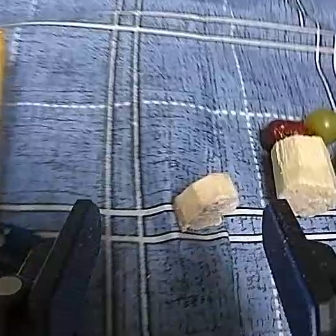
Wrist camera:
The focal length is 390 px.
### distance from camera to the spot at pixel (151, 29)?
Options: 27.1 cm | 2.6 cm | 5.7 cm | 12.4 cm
27.1 cm

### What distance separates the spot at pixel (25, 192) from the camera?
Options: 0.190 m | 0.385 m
0.190 m

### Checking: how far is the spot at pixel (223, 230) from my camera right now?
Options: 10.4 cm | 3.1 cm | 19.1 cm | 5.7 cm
19.1 cm

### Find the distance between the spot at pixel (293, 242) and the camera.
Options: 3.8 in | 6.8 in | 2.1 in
3.8 in

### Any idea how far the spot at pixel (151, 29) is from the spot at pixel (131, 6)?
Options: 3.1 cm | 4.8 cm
3.1 cm

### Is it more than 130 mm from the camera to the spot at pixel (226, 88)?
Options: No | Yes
Yes

